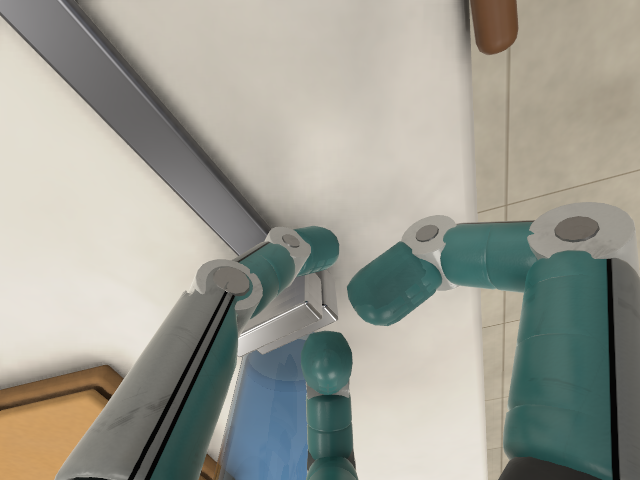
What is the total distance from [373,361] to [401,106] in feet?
0.60

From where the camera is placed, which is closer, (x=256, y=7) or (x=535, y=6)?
(x=256, y=7)

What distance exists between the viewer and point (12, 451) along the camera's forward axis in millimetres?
254

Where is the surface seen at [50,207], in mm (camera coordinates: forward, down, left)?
(168, -17, 140)

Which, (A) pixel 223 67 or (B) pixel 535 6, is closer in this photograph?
(A) pixel 223 67

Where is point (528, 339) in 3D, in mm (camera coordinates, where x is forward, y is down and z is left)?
(58, 18, -37)

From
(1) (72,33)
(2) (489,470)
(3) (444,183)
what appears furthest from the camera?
(2) (489,470)

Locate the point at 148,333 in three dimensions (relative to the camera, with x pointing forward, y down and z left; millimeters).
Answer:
(223, 64, 118)

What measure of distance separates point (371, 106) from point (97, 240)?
16.2 cm

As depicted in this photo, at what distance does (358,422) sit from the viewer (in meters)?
0.30

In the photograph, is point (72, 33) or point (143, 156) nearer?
point (72, 33)

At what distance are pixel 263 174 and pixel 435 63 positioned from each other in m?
0.09

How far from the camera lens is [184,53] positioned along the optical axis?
131mm

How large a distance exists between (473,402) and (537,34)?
0.92 metres

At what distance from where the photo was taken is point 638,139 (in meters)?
0.96

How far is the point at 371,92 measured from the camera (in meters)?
0.14

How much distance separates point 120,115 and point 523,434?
16.6cm

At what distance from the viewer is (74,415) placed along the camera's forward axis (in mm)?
229

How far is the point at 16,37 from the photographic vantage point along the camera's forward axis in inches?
4.99

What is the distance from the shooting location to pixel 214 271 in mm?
83

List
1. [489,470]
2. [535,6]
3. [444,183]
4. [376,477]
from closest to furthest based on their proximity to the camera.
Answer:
[444,183], [376,477], [535,6], [489,470]

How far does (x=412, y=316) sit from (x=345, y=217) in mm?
93

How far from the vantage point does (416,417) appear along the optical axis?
11.61 inches
